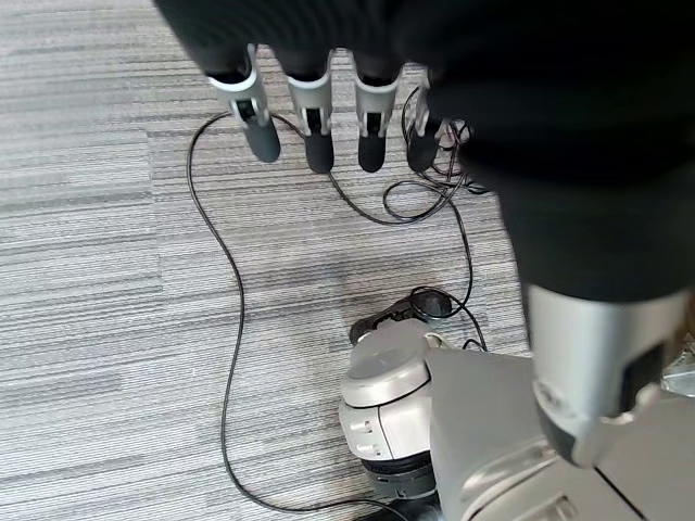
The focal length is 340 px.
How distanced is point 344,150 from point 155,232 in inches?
15.70

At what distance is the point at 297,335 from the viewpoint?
25.22 inches

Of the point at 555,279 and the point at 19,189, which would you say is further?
the point at 19,189

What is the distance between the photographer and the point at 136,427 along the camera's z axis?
614 mm

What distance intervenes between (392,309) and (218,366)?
1.135 ft

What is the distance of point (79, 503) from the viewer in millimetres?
579

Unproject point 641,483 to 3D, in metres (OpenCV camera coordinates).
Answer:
(0.097, 0.069, 0.113)

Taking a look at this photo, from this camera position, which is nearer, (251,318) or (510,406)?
(510,406)

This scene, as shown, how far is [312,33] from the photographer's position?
0.068 metres

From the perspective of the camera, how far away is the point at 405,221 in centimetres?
69.4

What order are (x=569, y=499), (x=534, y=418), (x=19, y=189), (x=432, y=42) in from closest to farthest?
(x=432, y=42) → (x=569, y=499) → (x=534, y=418) → (x=19, y=189)

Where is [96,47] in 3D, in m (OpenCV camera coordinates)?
(-0.494, -0.447, 0.649)

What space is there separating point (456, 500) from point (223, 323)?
21.76 inches

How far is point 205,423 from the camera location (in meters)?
0.631

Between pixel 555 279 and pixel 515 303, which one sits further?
pixel 515 303

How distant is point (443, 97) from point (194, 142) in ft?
2.331

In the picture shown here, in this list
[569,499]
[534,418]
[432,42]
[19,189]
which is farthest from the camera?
[19,189]

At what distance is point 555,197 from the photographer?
5.9 centimetres

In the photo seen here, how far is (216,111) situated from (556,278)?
2.454 feet

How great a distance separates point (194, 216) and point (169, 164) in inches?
4.48

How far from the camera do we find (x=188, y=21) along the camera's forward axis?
0.074 m

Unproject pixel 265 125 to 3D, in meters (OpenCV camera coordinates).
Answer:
(-0.037, -0.065, 0.144)

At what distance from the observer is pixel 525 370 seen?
0.768ft
